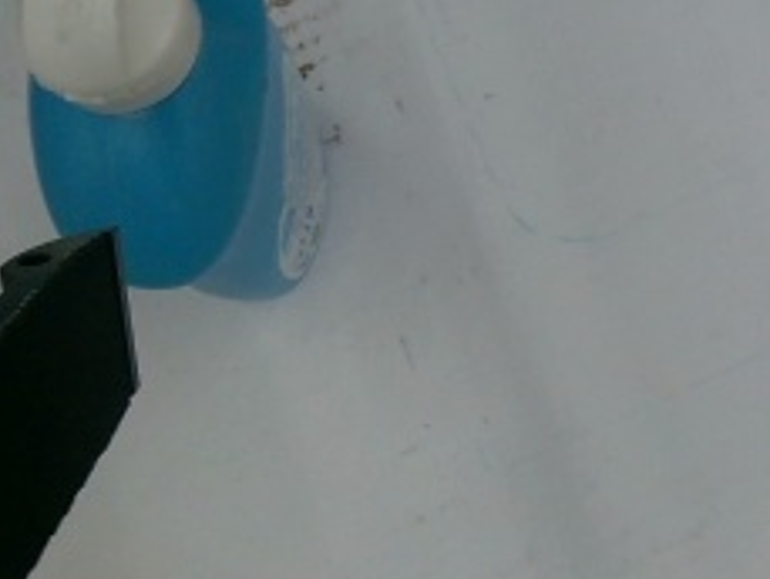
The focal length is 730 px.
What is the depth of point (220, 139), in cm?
15.4
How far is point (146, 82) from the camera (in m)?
0.134
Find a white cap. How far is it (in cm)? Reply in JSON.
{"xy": [109, 8], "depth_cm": 12.3}
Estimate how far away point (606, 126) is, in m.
0.320
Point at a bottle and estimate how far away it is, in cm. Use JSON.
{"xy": [173, 132], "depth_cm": 14.9}
